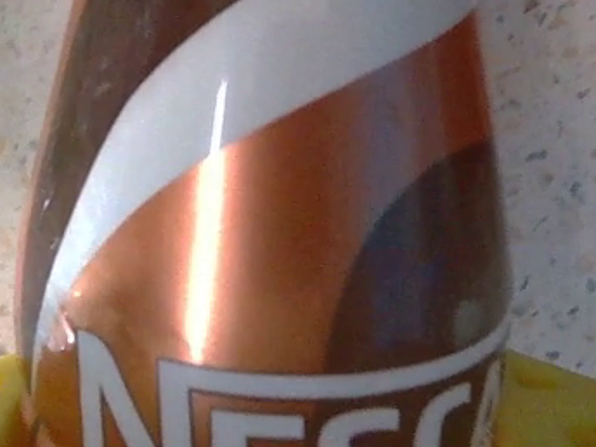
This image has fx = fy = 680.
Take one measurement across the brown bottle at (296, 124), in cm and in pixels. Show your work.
Physical size ≈ 4.2 cm
Edge pixels: (47, 124), (489, 124)
Size in the image = 489 − 47 = 442 px
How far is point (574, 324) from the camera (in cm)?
12.1
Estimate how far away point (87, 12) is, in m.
0.06
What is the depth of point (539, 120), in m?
0.11
